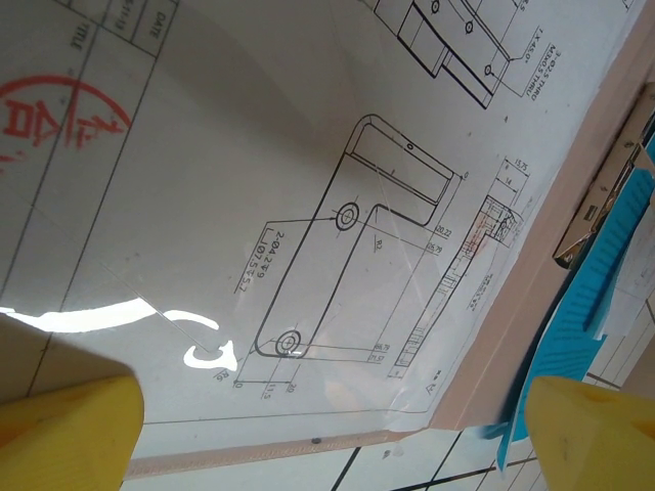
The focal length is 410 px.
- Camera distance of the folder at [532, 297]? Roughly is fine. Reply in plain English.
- The depth is 21 centimeters.
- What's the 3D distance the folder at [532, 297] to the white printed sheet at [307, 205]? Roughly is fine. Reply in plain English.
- Somewhere around 17 centimeters.
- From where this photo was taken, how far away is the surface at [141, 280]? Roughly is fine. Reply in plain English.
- 8 centimeters or so.
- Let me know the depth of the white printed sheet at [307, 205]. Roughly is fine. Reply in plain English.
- Close to 10 centimeters.
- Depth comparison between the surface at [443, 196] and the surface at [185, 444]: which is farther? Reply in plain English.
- The surface at [443, 196] sits farther back.
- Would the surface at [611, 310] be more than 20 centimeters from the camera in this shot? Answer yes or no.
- yes
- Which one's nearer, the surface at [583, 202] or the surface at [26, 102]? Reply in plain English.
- The surface at [26, 102] is nearer the lens.
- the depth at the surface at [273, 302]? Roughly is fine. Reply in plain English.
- It's roughly 11 centimeters from the lens.
